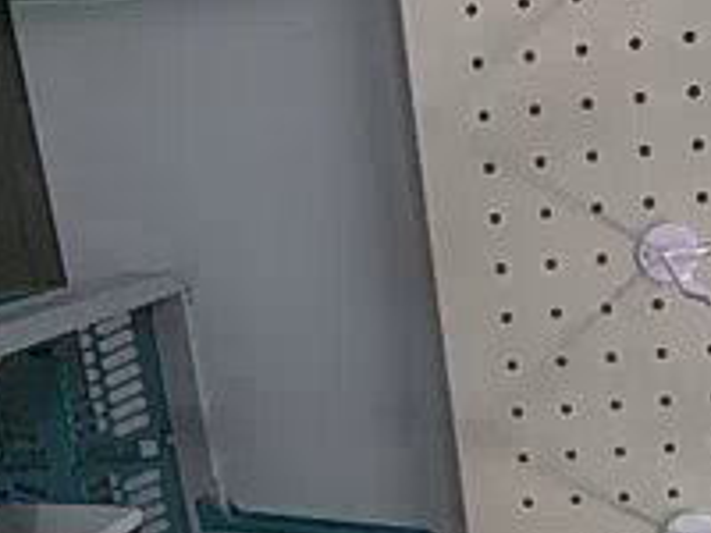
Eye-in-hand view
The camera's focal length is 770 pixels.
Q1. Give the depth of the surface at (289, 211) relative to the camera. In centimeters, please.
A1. I'd say 50 centimeters.

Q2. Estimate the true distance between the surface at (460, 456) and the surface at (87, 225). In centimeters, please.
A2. Around 29 centimeters.

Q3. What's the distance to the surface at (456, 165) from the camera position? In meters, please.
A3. Estimated at 0.44 meters.

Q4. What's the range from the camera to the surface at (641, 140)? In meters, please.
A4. Depth: 0.40 meters.

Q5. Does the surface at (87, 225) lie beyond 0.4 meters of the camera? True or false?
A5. True.

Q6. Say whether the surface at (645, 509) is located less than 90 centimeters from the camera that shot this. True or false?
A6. True.

